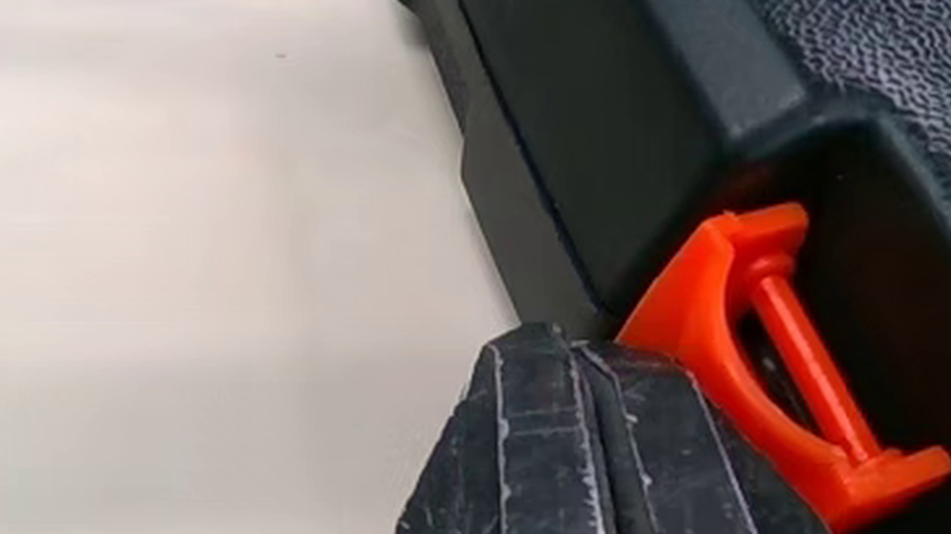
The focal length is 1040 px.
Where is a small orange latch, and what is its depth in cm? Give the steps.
Location: (789, 365)
Edges: (678, 247), (943, 482)
Apparent size = sqrt((943 - 678)^2 + (482 - 247)^2) = 354 px
Real size ≈ 3.4 cm
Distance from the camera = focal length * real size / apparent size = 1040 * 3.4 / 354 = 10.0 cm
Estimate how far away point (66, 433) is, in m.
0.139
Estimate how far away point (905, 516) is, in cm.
9.9
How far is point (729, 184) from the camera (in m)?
0.103
